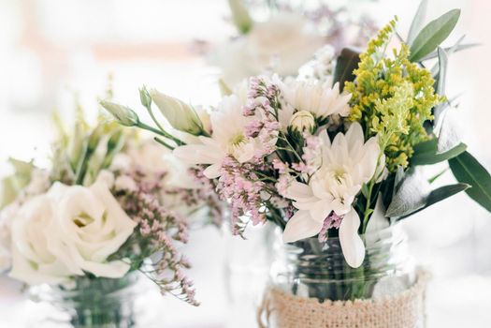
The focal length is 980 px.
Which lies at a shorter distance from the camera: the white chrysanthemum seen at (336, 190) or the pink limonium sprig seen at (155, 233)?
white chrysanthemum
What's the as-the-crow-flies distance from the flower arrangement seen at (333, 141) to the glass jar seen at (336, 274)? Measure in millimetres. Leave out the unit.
78
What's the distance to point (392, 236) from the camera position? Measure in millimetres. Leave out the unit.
556
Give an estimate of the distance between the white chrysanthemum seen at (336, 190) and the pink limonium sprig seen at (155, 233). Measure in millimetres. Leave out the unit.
133
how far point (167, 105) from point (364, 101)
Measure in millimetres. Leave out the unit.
110
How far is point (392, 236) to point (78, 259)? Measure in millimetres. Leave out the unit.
189
